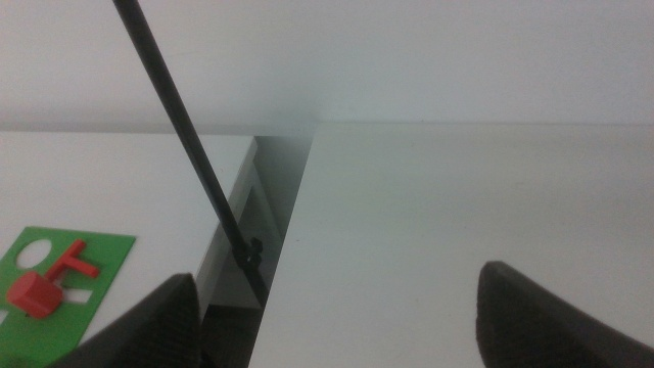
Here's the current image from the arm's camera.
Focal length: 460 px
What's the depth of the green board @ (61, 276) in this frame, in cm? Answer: It's about 61.0 cm away.
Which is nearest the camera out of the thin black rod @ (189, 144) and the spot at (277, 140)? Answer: It looks like the thin black rod @ (189, 144) is nearer.
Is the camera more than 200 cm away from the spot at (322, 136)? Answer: Nope.
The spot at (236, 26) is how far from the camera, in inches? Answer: Around 25.3 in.
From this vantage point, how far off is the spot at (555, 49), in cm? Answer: Around 57.9 cm.
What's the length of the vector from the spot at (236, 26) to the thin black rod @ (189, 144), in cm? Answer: 22.8 cm
